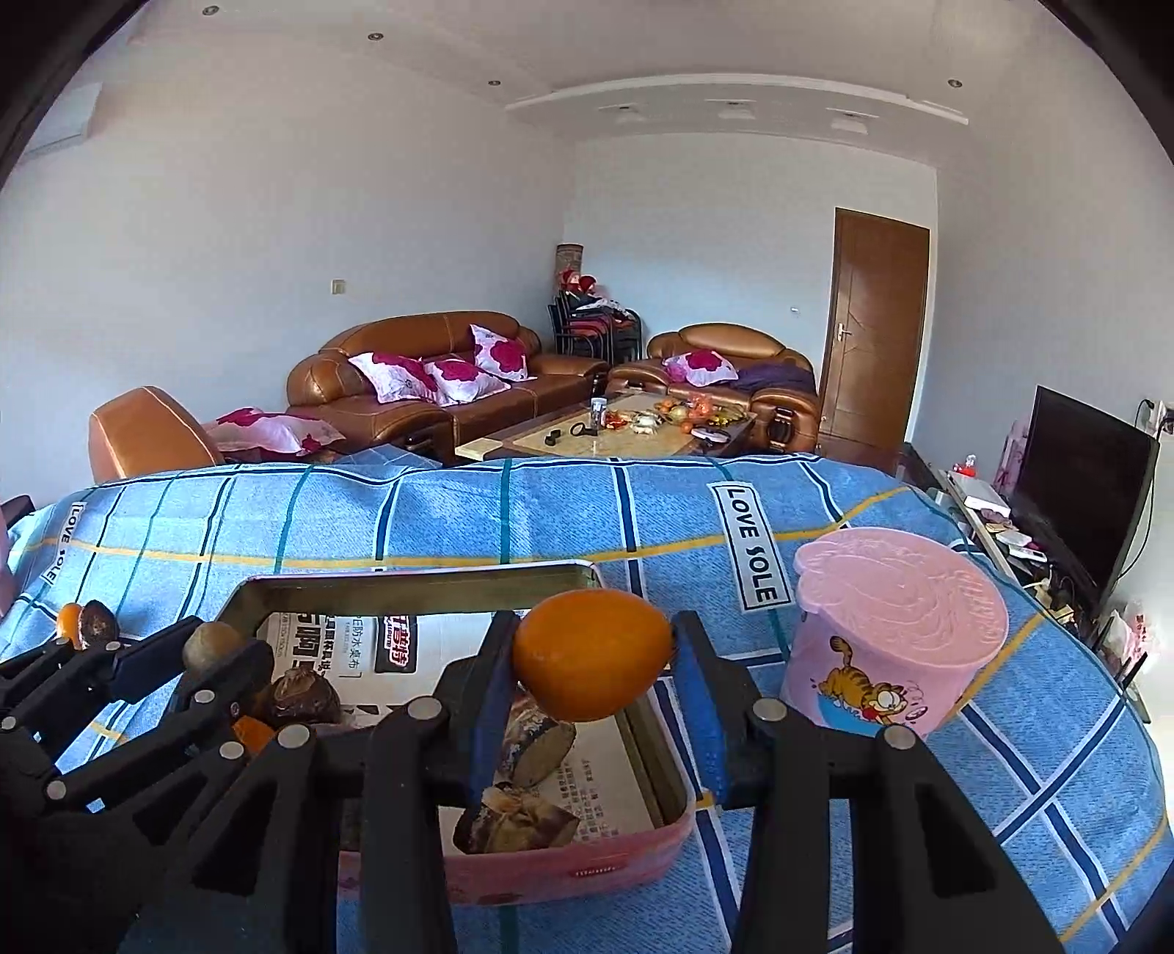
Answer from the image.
Looking at the smooth orange citrus fruit at pixel (593, 654), how wide is it? In centimetres, please.
=> 3.7 cm
Depth to the low coffee table at pixel (627, 439), please. In centimetres, please.
=> 160.4 cm
Which has the larger depth value, the brown door at pixel (869, 323) or the smooth orange citrus fruit at pixel (593, 654)?
=> the brown door
distance from camera to the pink lid at pixel (891, 630)? In centimetres, please.
=> 13.1 cm
